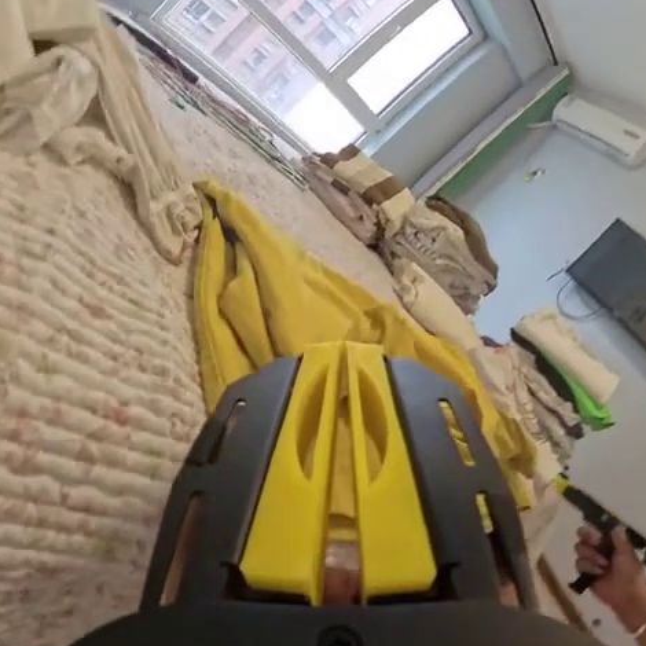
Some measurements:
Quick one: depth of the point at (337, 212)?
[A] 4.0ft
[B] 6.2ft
A
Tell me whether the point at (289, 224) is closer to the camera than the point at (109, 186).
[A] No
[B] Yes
A
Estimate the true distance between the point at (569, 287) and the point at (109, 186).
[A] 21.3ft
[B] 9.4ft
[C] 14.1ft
B
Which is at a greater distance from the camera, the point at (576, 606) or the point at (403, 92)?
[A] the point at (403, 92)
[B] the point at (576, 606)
A
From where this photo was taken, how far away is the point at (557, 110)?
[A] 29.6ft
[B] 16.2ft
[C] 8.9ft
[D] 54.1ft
C
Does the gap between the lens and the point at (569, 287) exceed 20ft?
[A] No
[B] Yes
A
